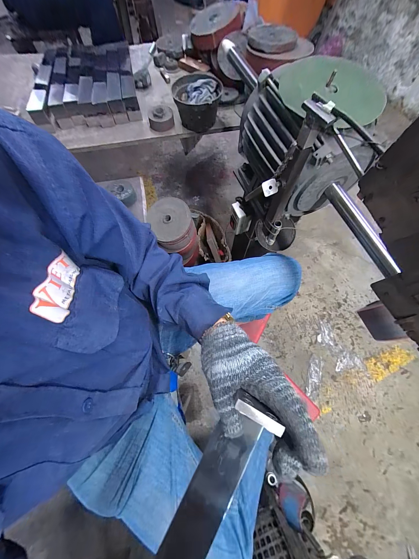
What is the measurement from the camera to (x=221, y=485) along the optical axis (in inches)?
10.03

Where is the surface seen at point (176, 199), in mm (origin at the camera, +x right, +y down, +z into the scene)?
(-126, -303, 791)

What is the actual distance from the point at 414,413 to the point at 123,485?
4.583 feet

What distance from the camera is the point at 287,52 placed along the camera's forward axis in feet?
2.380

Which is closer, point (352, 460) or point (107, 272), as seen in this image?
point (107, 272)

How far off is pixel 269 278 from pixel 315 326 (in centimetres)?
92.5

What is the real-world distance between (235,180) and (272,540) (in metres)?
1.795

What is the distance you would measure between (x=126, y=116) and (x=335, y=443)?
1.705 metres

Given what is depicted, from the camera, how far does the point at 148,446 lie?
16.25 inches

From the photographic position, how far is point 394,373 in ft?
3.699

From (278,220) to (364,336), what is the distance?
3.546ft

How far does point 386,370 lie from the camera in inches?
44.59

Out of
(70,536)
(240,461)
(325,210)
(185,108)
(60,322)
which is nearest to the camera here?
(60,322)

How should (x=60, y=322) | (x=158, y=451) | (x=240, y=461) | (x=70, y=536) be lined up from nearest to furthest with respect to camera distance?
(x=60, y=322) → (x=240, y=461) → (x=158, y=451) → (x=70, y=536)

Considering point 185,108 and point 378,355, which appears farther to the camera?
point 378,355

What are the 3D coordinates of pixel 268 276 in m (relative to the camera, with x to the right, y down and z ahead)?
(0.131, -0.007, 0.461)

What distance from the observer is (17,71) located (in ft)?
3.148

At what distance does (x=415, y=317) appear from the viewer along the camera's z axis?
275mm

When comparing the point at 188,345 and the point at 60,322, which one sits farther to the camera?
the point at 188,345

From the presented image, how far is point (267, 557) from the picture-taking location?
25.21 inches

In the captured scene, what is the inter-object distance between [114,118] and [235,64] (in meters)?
0.479

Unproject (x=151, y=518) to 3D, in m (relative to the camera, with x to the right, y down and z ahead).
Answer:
(-0.102, 0.416, 0.377)

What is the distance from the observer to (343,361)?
1139mm
